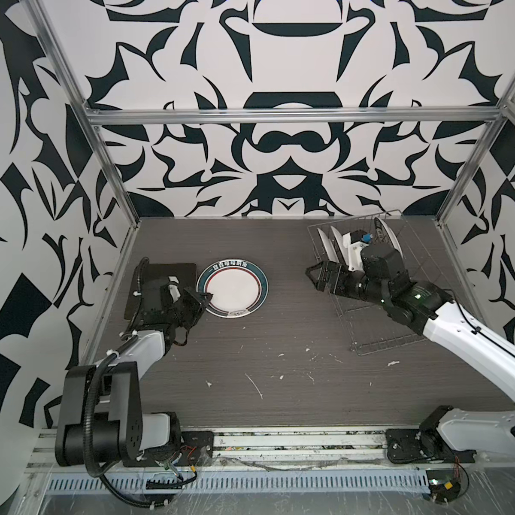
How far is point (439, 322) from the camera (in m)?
0.51
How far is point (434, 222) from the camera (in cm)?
126.5
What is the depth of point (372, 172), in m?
1.15
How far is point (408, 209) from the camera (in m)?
1.27
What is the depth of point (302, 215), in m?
1.29
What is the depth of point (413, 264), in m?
1.04
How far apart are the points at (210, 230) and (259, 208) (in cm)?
20.6
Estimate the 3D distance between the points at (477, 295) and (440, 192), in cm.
39.4
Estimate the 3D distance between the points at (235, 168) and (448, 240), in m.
0.85
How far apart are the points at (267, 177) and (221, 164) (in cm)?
16.5
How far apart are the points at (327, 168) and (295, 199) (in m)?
0.17
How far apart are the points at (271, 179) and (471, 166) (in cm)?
67.7
